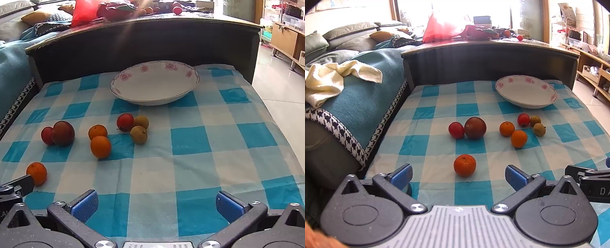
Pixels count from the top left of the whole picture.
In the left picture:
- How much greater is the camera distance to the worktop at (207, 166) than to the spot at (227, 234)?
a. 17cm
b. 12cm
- a.
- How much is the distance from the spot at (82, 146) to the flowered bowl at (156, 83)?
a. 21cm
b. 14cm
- a.
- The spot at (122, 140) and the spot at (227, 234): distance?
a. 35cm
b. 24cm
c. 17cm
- b.
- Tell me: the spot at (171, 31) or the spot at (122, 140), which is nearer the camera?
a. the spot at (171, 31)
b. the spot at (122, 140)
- b.
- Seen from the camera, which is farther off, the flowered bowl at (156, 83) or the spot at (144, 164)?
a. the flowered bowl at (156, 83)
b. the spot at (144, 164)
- a.
